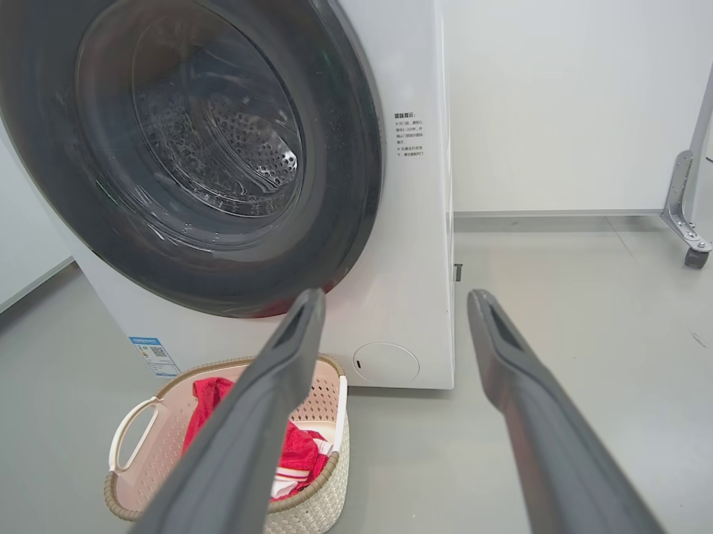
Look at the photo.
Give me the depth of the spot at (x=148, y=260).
52.6 centimeters
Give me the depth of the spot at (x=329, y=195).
41.6 centimeters
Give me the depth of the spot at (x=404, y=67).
35.9 centimeters
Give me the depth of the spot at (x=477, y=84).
85.5 centimeters
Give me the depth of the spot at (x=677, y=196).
85.6 centimeters
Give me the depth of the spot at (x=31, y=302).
116.0 centimeters
